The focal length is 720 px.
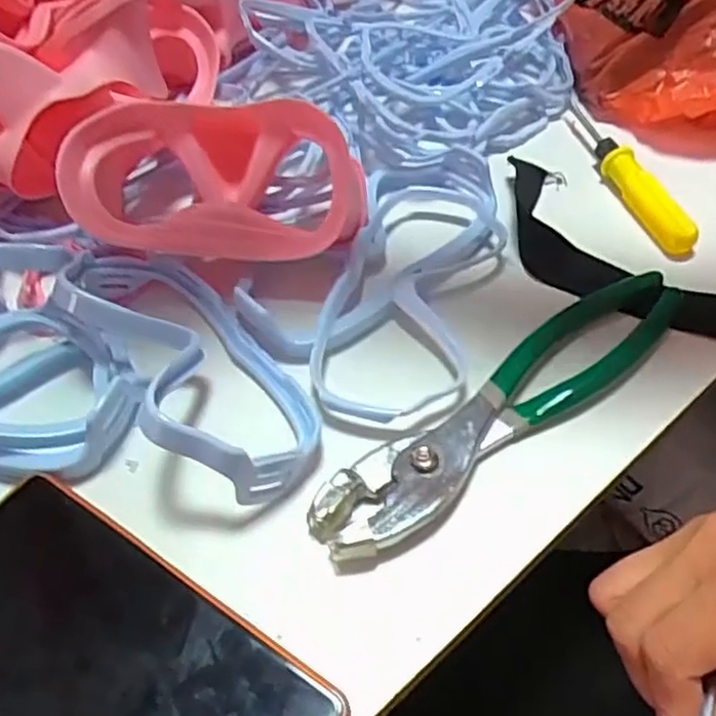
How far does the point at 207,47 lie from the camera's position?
44.0cm

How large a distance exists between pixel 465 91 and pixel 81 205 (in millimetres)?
225

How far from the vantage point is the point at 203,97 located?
1.493 ft

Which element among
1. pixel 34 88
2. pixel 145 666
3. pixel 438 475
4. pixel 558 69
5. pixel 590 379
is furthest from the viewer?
pixel 558 69

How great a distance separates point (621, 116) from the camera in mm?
430

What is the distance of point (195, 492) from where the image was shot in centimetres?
29.7

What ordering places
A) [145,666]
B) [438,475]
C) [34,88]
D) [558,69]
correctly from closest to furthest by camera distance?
[145,666] < [438,475] < [34,88] < [558,69]

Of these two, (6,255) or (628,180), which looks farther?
(628,180)

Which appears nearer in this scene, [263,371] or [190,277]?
[263,371]

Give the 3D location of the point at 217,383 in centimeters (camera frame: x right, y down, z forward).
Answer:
(-8.3, 1.5, 42.4)

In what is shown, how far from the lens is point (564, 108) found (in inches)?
17.53

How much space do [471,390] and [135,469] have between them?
0.149 m

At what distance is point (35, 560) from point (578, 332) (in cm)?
25.0

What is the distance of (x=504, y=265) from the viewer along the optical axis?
36.8cm

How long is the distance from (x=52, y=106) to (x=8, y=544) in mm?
209

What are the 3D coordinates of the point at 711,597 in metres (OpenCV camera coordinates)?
(0.111, 0.076, 0.226)

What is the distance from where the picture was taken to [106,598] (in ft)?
0.863

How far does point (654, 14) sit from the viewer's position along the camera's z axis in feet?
1.352

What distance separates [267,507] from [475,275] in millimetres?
158

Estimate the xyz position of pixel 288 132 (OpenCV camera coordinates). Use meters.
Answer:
(-0.035, -0.112, 0.359)

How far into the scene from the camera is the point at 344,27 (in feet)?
1.549

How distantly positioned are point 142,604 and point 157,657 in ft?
0.068

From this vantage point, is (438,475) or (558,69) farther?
(558,69)
